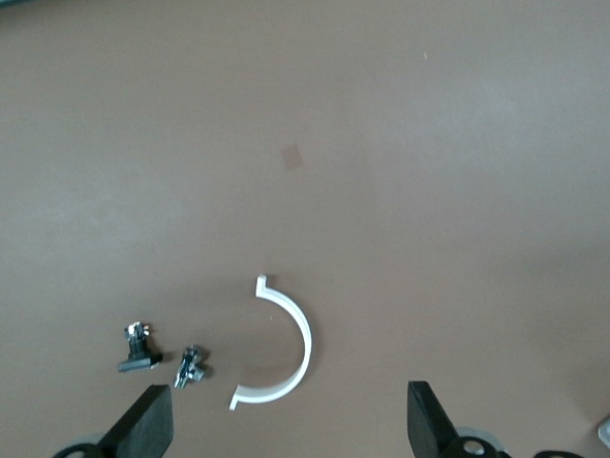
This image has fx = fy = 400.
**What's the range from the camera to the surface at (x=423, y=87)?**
Approx. 51.7 centimetres.

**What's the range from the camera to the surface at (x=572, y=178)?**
Approx. 50.7 centimetres.

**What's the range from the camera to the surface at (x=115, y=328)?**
Approx. 58.6 centimetres.

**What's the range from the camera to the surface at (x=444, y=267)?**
Approx. 53.2 centimetres.

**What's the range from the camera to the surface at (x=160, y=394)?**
Approx. 14.0 centimetres.

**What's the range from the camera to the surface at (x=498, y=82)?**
Approx. 50.8 centimetres.

